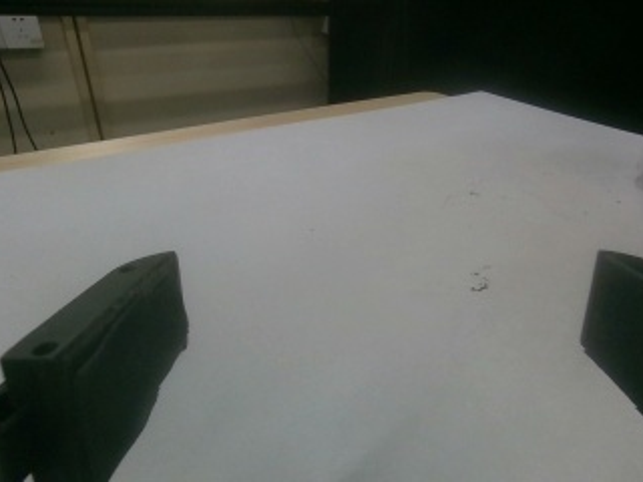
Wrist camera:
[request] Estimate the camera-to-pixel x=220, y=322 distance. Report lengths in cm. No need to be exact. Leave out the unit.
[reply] 22
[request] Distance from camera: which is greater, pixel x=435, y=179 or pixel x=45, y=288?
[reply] pixel x=435, y=179
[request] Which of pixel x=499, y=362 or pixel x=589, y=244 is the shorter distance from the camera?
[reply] pixel x=499, y=362
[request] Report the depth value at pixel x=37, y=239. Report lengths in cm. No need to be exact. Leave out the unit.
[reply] 28
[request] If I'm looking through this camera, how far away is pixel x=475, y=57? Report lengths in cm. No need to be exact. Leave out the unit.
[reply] 101
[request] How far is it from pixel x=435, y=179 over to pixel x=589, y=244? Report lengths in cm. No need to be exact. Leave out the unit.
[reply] 13
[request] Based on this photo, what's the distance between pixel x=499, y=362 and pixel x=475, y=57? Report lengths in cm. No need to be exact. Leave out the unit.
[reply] 99
